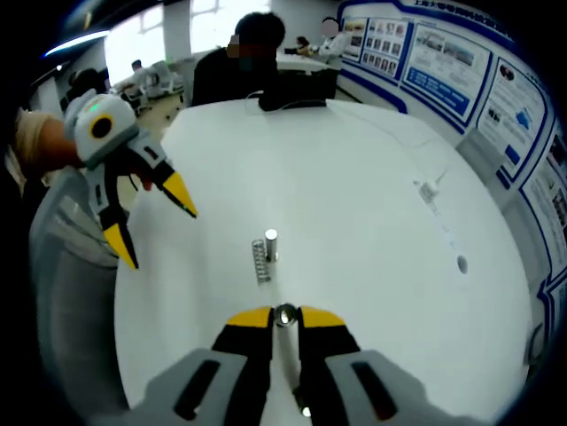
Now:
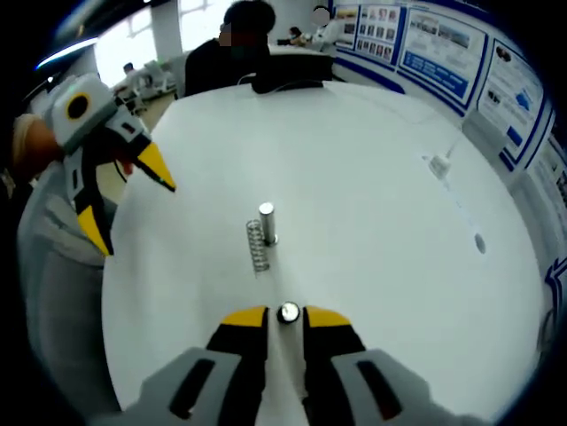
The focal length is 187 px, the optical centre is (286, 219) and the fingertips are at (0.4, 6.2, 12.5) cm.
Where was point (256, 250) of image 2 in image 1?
[260, 264]
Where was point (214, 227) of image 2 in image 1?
[224, 242]
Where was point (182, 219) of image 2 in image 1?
[195, 233]
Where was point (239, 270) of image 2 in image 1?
[245, 281]
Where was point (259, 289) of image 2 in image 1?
[261, 297]
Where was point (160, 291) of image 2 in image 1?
[173, 296]
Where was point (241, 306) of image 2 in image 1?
[246, 307]
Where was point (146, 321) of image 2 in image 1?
[158, 323]
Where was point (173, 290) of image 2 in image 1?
[185, 296]
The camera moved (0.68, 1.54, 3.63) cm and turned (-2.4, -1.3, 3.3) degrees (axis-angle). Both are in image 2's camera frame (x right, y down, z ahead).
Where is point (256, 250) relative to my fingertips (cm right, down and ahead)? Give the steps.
In image 1: (260, 264)
Lens distortion: small
Without the rotation = (260, 264) rotated by (2.4, 1.3, -3.3) degrees = (267, 257)
Parallax in x = 267 - 256 = 11 px
Pixels from centre = 267 - 286 = -19 px
Depth = (focal length · move right - pixels from centre · move ahead) / parallax = (187 · 0.68 - (-19) · 3.63) / 11 = (127.16 - (-68.97)) / 11 = 196.13 / 11 = 17.8 cm
Right of the camera = (x - centre x) · depth / focal length = (256 - 286) · 17.8 / 187 = -2.9 cm
Down from the camera = (y - centre y) · depth / focal length = (250 - 219) · 17.8 / 187 = 3.0 cm
From the fingertips = (right, down, depth) - fingertips = (-2.9, 3.0, 17.8) - (0.4, 6.2, 12.5) = (-3.3, -3.2, 5.3) cm
Between the fingers? no
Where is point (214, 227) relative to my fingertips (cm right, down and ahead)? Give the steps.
In image 1: (224, 242)
Lens distortion: small
Without the rotation = (224, 242) rotated by (2.4, 1.3, -3.3) degrees = (230, 237)
Parallax in x = 230 - 214 = 16 px
Pixels from centre = 230 - 286 = -56 px
Depth = (focal length · move right - pixels from centre · move ahead) / parallax = (187 · 0.68 - (-56) · 3.63) / 16 = (127.16 - (-203.28)) / 16 = 330.44 / 16 = 20.7 cm
Right of the camera ≈ -8.3 cm
Down from the camera ≈ 1.0 cm
From the fingertips = (right, down, depth) - fingertips = (-8.3, 1.0, 20.7) - (0.4, 6.2, 12.5) = (-8.7, -5.2, 8.2) cm
Between the fingers? no
